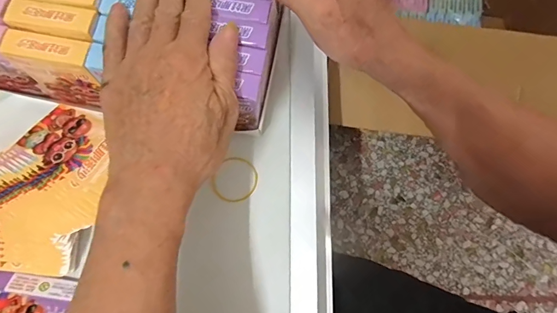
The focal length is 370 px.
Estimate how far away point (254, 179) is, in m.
0.348
